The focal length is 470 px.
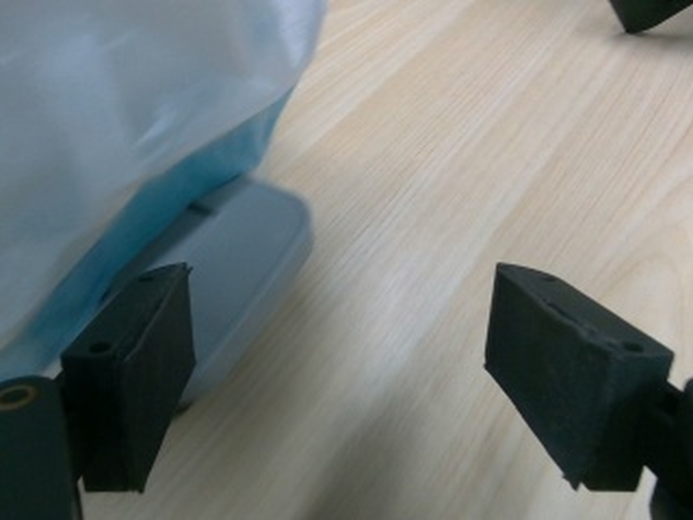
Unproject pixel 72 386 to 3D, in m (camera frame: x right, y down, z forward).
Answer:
(-0.039, 0.018, 0.063)

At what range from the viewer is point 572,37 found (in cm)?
25.0

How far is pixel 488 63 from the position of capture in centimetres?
23.6

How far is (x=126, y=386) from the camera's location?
0.210 ft

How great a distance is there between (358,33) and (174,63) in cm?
19.9

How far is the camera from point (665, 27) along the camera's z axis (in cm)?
25.5

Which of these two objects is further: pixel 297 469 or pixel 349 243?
pixel 349 243

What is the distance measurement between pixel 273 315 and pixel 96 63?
0.098 metres

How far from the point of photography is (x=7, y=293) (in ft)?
0.236

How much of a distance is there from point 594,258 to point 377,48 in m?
0.149

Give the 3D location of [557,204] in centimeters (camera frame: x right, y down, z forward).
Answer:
(7.8, -2.1, 18.2)

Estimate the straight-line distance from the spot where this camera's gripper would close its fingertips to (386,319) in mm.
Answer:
43

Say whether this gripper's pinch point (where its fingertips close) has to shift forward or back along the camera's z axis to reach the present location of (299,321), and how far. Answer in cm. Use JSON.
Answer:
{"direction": "forward", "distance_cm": 3.7}

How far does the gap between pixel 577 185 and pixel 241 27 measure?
0.148 m

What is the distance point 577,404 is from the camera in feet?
0.239

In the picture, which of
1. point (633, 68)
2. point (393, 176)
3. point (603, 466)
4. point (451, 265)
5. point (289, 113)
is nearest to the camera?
point (603, 466)

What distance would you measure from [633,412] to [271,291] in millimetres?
96

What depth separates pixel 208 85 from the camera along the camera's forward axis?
8.4 centimetres

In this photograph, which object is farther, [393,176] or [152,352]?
[393,176]

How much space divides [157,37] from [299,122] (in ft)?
0.449

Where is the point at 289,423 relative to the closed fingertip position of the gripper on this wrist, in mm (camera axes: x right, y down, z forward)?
(-15, 39, 19)

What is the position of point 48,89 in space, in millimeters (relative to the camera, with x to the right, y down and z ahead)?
(-43, -25, 64)

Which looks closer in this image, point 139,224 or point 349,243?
point 139,224

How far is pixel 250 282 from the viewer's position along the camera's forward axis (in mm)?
136

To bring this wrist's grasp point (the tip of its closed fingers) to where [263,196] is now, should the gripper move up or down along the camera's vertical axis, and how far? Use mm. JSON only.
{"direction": "up", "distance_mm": 28}

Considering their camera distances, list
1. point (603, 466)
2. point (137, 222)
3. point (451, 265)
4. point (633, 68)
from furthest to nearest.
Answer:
1. point (633, 68)
2. point (451, 265)
3. point (137, 222)
4. point (603, 466)

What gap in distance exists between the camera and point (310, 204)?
18.1 cm
